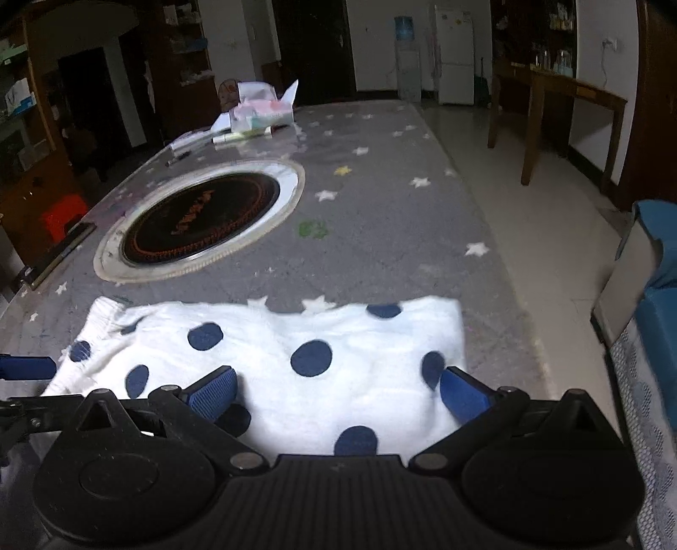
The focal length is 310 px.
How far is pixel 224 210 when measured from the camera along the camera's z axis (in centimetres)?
37.2

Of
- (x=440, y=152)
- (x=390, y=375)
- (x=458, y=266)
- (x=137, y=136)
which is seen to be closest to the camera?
(x=390, y=375)

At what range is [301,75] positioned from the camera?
3813mm

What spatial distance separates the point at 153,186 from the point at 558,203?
6.798 feet

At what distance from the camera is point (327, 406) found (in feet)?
0.457

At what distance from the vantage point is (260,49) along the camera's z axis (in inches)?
124.85

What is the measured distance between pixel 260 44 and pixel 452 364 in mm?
4654

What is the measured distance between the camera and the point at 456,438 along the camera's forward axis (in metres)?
0.063

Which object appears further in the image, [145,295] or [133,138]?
[133,138]

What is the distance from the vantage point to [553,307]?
102.0cm

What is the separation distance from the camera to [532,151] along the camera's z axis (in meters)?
1.623

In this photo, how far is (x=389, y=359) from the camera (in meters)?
0.152

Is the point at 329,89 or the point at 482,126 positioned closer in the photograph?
the point at 482,126

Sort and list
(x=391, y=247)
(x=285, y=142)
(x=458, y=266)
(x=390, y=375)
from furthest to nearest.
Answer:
(x=285, y=142) → (x=391, y=247) → (x=458, y=266) → (x=390, y=375)

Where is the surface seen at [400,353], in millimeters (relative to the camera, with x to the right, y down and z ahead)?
(31, 31, 153)

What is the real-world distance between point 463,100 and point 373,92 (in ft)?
4.362

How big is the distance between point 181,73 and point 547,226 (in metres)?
3.936

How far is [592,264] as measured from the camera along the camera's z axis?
1.157 meters

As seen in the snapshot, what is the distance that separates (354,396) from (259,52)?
4.563 meters

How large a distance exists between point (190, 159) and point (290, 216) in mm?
414

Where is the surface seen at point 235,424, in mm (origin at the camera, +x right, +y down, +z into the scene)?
(-49, 63, 134)

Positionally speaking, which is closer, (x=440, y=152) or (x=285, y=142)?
(x=440, y=152)

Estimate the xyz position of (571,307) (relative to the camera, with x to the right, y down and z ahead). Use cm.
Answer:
(93.9, 6.0, 100.4)
